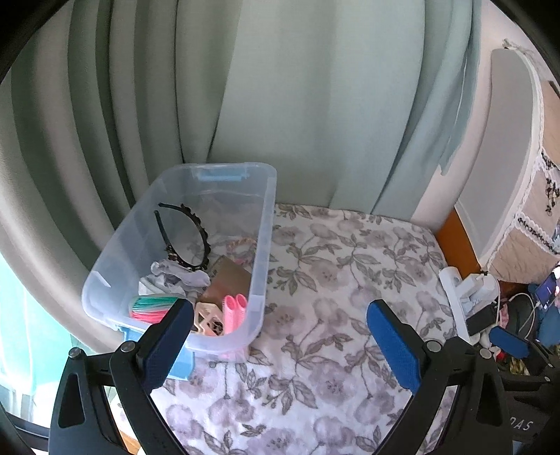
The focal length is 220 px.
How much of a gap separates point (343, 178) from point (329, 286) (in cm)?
23.0

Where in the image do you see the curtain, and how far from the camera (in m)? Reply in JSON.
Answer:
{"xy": [280, 88], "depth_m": 0.295}

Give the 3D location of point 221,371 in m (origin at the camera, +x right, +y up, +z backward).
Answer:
(-0.084, -0.194, -0.268)

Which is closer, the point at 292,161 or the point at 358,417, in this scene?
the point at 358,417

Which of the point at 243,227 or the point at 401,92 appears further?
the point at 243,227

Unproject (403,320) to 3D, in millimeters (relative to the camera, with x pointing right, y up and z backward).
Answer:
(229, -146, -324)

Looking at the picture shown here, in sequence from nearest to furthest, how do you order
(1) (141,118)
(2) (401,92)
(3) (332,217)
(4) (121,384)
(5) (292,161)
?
(4) (121,384) < (2) (401,92) < (1) (141,118) < (5) (292,161) < (3) (332,217)

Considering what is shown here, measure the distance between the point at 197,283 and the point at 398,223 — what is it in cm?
50.4

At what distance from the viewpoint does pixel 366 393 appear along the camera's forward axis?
0.240m

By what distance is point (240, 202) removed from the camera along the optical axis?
40.4cm

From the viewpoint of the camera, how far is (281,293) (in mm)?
369

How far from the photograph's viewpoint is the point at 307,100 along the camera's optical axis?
12.55 inches

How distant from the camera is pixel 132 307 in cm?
17.8

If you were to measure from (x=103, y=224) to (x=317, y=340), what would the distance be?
371mm

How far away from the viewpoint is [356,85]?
28.9cm

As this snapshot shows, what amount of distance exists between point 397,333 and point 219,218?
413 mm

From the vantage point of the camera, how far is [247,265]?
0.408 meters

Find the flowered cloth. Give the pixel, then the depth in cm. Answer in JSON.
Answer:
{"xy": [350, 273], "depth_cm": 40.0}

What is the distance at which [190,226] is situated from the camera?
1.471 ft
